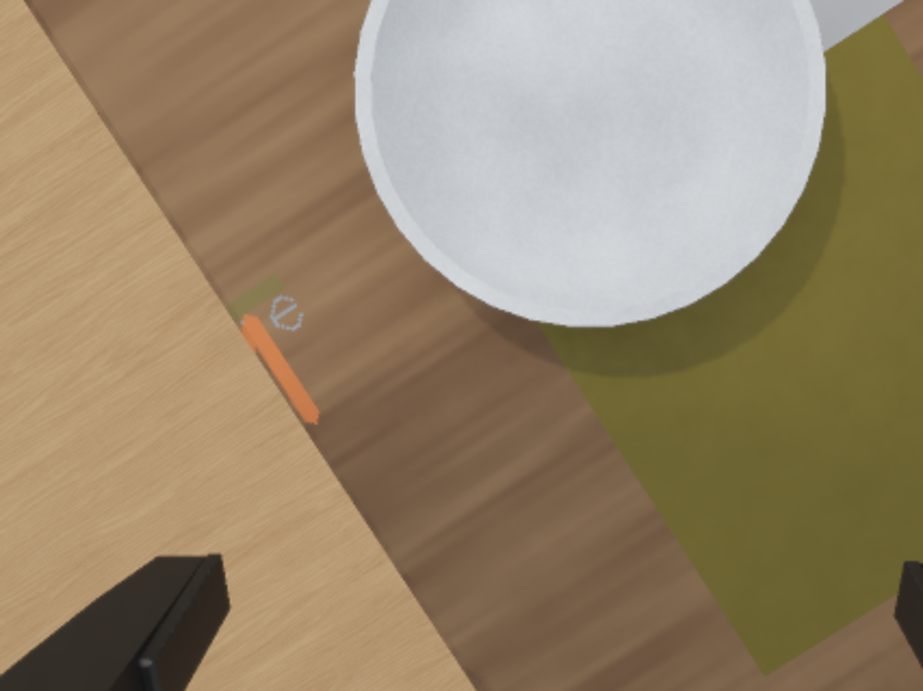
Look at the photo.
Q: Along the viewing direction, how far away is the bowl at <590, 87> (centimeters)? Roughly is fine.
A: 17 cm
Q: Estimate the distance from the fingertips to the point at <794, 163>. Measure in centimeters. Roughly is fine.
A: 9 cm
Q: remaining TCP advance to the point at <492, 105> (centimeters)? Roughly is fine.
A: 8 cm
